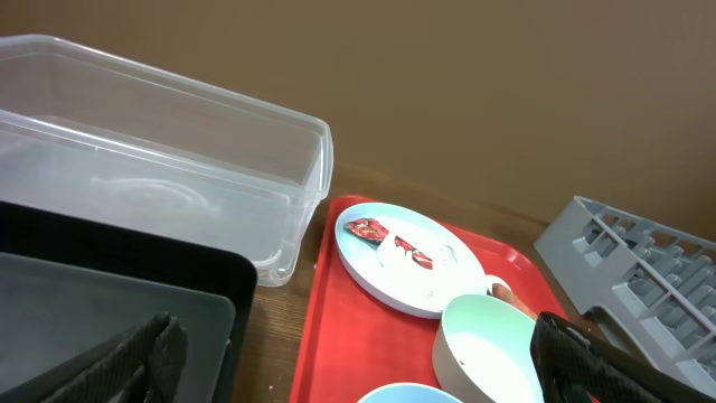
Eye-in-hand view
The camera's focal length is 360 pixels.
i need the depth for the tub at [157, 178]
Use a full sentence.
The tub at [157, 178] sits 27.2 cm from the camera.
Need depth of the spot at [552, 24] from the camera. Use a full sentence.
Measured from the camera, the spot at [552, 24] is 52.1 cm away.
Estimate how far from the lens the spot at [609, 235] is. Use a full sentence.
The spot at [609, 235] lies at roughly 46.8 cm from the camera.
Distance from camera to the spot at [245, 67]: does it exceed 94 cm? Yes or no?
no
How far does the tub at [157, 178] sit from the spot at [609, 235]? Use a full sentence.
Between the spot at [609, 235] and the tub at [157, 178], the distance is 52.0 cm.
Distance of the spot at [324, 141] from the lens? Use a full sentence.
The depth of the spot at [324, 141] is 39.1 cm.
Give me the depth of the spot at [281, 208]. Use a full sentence.
From where the picture was taken, the spot at [281, 208] is about 29.3 cm away.
Tell me how far into the scene the spot at [573, 78] sits, measured from the camera. Use a full sentence.
The z-distance from the camera to the spot at [573, 78] is 56.0 cm.
